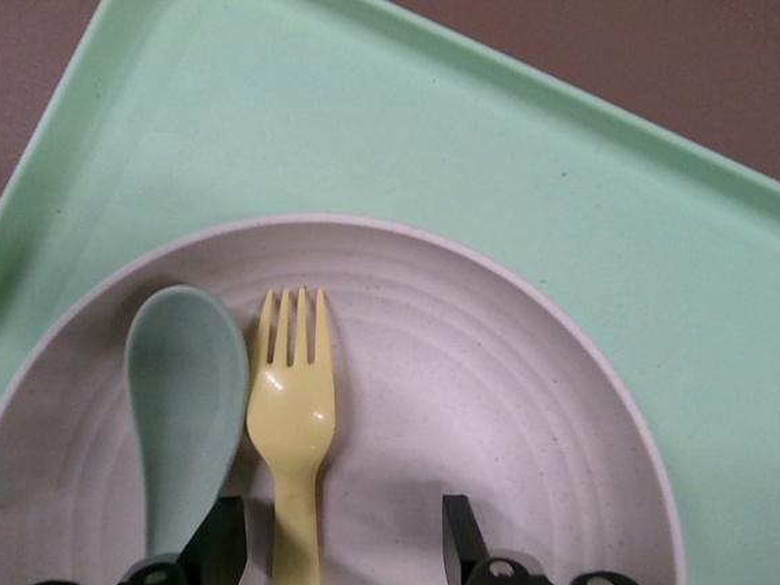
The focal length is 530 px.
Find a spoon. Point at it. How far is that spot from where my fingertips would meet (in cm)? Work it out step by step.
Where the fingertips would meet: pixel (342, 520), depth ≈ 16.4 cm
Spoon: pixel (185, 340), depth ≈ 15.9 cm
Forward = object depth − fingertip depth = 15.9 − 16.4 = -0.5 cm
Right of the fingertips ≈ -4.7 cm
Down from the fingertips ≈ -5.6 cm
Total distance = √(forward² + right² + down²) = √((-0.5)² + (-4.7)² + (-5.6)²) = 7.3 cm
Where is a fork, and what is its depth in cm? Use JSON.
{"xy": [290, 407], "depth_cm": 16.2}
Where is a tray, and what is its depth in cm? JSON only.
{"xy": [198, 114], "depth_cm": 18.1}
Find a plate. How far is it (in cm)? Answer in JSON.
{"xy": [475, 393], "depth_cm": 16.5}
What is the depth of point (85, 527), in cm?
16.6
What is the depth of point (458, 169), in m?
0.174
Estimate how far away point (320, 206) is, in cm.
17.6
